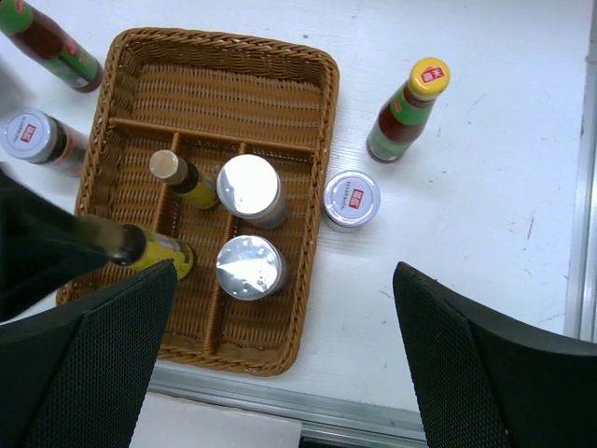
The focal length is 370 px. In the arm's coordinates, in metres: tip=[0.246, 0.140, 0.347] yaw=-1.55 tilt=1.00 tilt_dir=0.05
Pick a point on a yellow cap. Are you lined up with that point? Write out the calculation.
Yellow cap: at (430, 74)
Spot straight below the gripper: (306, 270)
Offset right in the picture ≈ 0.111 m
Offset up in the picture ≈ 0.168 m
Picture right, in the arm's axes = (cos(yaw), sin(yaw)) = (cos(-1.55), sin(-1.55)) = (0.021, -1.000)
Picture up, in the arm's axes = (-sin(yaw), cos(yaw)) = (1.000, 0.021)
Move = offset right × picture right + offset up × picture up = 0.111 × (0.021, -1.000) + 0.168 × (1.000, 0.021) = (0.170, -0.107) m
New position = tip + move = (0.246, 0.140) + (0.170, -0.107) = (0.416, 0.033) m
Length of the move = √(0.170² + (-0.107)²) = 0.201 m
Lined up (within 0.02 m)? 0.201 ≥ 0.02, so no
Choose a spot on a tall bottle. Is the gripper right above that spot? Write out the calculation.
Tall bottle: at (35, 35)
Spot straight below the gripper: (306, 270)
Offset right in the picture ≈ -0.301 m
Offset up in the picture ≈ 0.258 m
Picture right, in the arm's axes = (cos(yaw), sin(yaw)) = (cos(-1.55), sin(-1.55)) = (0.021, -1.000)
Picture up, in the arm's axes = (-sin(yaw), cos(yaw)) = (1.000, 0.021)
Move = offset right × picture right + offset up × picture up = -0.301 × (0.021, -1.000) + 0.258 × (1.000, 0.021) = (0.252, 0.306) m
New position = tip + move = (0.246, 0.140) + (0.252, 0.306) = (0.498, 0.446) m
Length of the move = √(0.252² + 0.306²) = 0.396 m
Lined up (within 0.02 m)? 0.396 ≥ 0.02, so no
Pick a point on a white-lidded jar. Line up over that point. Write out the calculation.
White-lidded jar: at (351, 196)
Spot straight below the gripper: (306, 270)
Offset right in the picture ≈ 0.050 m
Offset up in the picture ≈ 0.079 m
Picture right, in the arm's axes = (cos(yaw), sin(yaw)) = (cos(-1.55), sin(-1.55)) = (0.021, -1.000)
Picture up, in the arm's axes = (-sin(yaw), cos(yaw)) = (1.000, 0.021)
Move = offset right × picture right + offset up × picture up = 0.050 × (0.021, -1.000) + 0.079 × (1.000, 0.021) = (0.080, -0.048) m
New position = tip + move = (0.246, 0.140) + (0.080, -0.048) = (0.326, 0.092) m
Length of the move = √(0.080² + (-0.048)²) = 0.093 m
Lined up already (within 0.02 m)? 0.093 ≥ 0.02, so no
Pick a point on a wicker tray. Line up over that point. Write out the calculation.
Wicker tray: at (215, 97)
Spot straight below the gripper: (306, 270)
Offset right in the picture ≈ -0.128 m
Offset up in the picture ≈ 0.236 m
Picture right, in the arm's axes = (cos(yaw), sin(yaw)) = (cos(-1.55), sin(-1.55)) = (0.021, -1.000)
Picture up, in the arm's axes = (-sin(yaw), cos(yaw)) = (1.000, 0.021)
Move = offset right × picture right + offset up × picture up = -0.128 × (0.021, -1.000) + 0.236 × (1.000, 0.021) = (0.233, 0.133) m
New position = tip + move = (0.246, 0.140) + (0.233, 0.133) = (0.479, 0.273) m
Length of the move = √(0.233² + 0.133²) = 0.268 m
Lined up already (within 0.02 m)? 0.268 ≥ 0.02, so no
